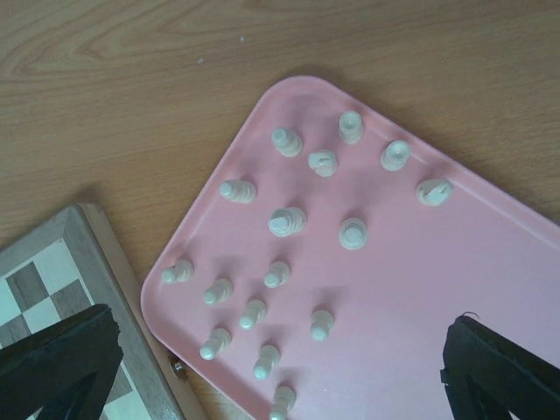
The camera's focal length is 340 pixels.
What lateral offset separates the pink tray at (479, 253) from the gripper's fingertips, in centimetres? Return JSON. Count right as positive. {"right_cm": 12.5}
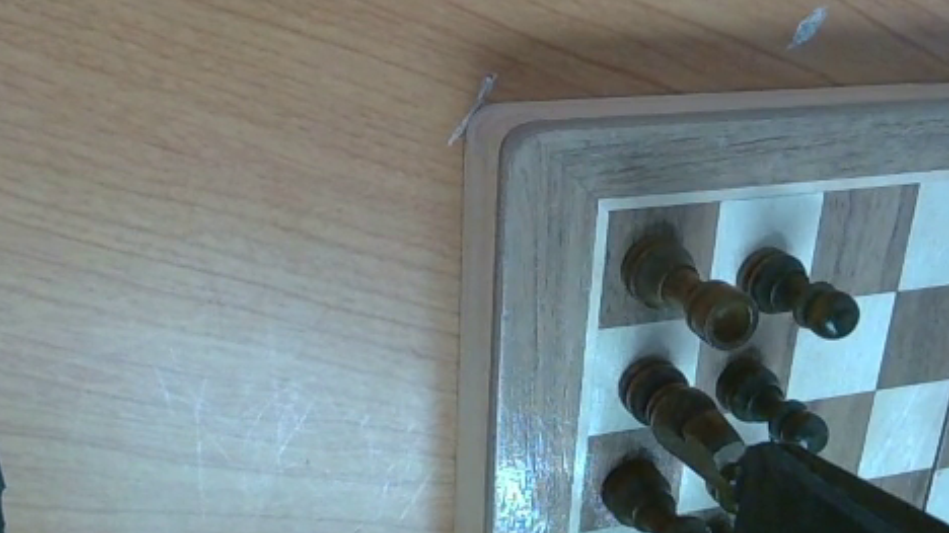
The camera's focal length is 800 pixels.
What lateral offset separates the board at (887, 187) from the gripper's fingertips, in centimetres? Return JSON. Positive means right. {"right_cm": 13.3}
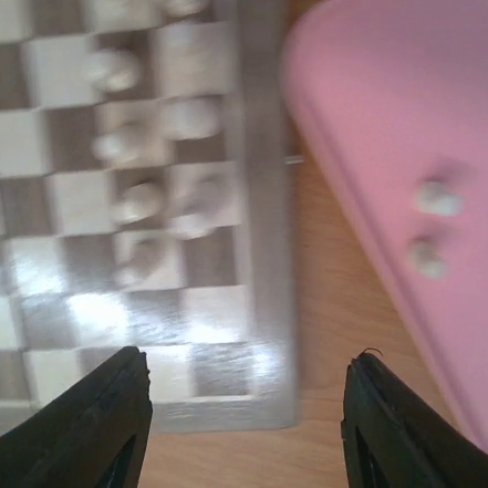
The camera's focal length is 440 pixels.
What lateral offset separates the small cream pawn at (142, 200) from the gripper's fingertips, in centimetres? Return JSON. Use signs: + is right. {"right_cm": -5.0}
